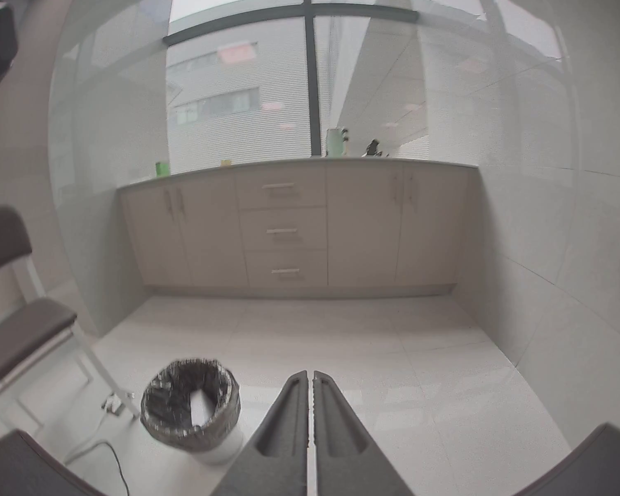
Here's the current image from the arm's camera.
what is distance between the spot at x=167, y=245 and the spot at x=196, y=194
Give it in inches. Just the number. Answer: 14.6
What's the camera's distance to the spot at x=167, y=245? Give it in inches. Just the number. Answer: 44.4
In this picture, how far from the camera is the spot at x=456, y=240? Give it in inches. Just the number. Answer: 40.8
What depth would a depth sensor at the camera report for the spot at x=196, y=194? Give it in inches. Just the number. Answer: 40.6
